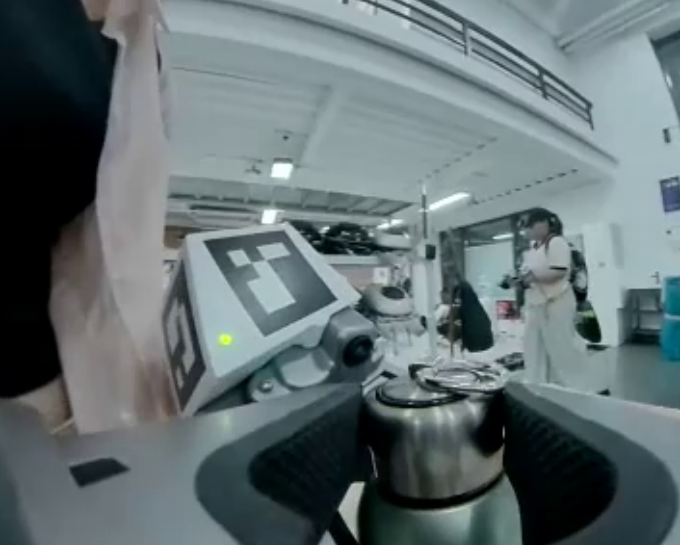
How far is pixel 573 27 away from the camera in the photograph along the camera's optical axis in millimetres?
2518

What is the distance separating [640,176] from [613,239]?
0.968m

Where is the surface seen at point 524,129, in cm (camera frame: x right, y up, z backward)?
(162.4, 131.9, -207.2)

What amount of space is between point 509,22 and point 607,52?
1722mm

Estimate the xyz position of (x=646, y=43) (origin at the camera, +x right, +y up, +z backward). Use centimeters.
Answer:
(390.7, 318.0, -172.6)

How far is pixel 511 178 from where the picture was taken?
11.966ft

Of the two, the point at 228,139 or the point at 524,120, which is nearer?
the point at 524,120

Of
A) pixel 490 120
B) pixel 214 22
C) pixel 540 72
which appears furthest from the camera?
pixel 540 72

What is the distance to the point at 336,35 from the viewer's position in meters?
1.614

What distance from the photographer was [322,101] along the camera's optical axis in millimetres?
2334

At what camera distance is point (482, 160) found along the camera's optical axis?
10.064 feet

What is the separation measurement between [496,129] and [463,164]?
1.132 m

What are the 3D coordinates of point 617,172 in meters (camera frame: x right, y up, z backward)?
(3.619, 1.321, -2.541)

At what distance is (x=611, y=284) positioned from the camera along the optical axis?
247.8 cm

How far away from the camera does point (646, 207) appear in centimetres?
220.7

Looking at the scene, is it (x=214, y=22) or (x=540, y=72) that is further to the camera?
(x=540, y=72)

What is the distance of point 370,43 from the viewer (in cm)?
166.8

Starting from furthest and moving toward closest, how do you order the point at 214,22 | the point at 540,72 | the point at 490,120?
the point at 540,72 > the point at 490,120 > the point at 214,22

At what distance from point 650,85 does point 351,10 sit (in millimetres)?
3992

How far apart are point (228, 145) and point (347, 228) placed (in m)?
2.270

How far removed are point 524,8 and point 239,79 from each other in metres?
4.008

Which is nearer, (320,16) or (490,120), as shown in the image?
(320,16)

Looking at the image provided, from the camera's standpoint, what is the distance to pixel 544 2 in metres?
2.352
